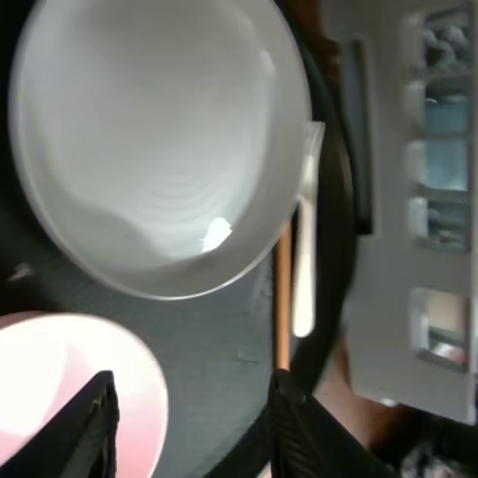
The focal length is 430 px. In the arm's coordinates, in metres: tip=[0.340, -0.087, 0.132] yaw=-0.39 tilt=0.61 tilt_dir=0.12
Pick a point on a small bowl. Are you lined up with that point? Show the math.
Small bowl: pixel (161, 100)
Where the gripper would land if lowered straight down: (46, 264)
Error right in the picture ≈ 0.067 m
Error up in the picture ≈ 0.084 m
Picture right, in the arm's axes = (cos(yaw), sin(yaw)) = (cos(-0.39), sin(-0.39)) = (0.925, -0.380)
Picture up, in the arm's axes = (-sin(yaw), cos(yaw)) = (0.380, 0.925)
Move = error right * picture right + error up * picture up = 0.067 * (0.925, -0.380) + 0.084 * (0.380, 0.925) = (0.094, 0.052) m
New position = tip + move = (0.340, -0.087) + (0.094, 0.052) = (0.434, -0.035) m
Length of the move = sqrt(0.094^2 + 0.052^2) = 0.107 m
Lined up (within 0.02 m)? 0.107 >= 0.02, so no
